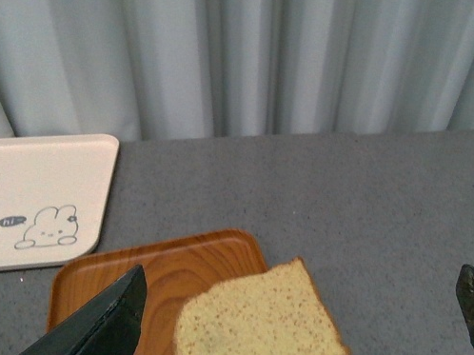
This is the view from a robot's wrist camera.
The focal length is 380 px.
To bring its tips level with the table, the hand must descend 0.26m.
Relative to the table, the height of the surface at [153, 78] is 0.11m.
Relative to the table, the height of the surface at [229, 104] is 0.05m.
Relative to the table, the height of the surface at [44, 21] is 0.20m.
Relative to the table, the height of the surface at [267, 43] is 0.16m.
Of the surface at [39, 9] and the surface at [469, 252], the surface at [469, 252] is lower.
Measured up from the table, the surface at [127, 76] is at 0.11m.
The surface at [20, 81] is 0.11m above the table.
